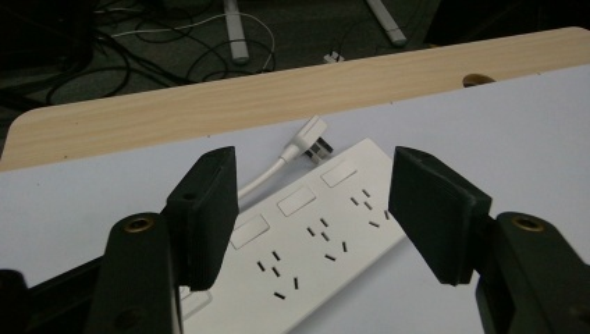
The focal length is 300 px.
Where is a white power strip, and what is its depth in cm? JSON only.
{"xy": [311, 237], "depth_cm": 22.2}
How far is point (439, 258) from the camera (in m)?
0.083
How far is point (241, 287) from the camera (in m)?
0.202
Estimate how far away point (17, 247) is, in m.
0.233
